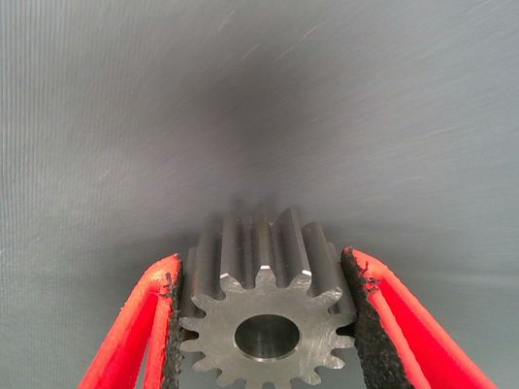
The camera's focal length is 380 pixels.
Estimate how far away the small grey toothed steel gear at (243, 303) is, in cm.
8.3
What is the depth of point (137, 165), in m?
0.108
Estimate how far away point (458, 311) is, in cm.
12.9
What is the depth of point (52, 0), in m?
0.090
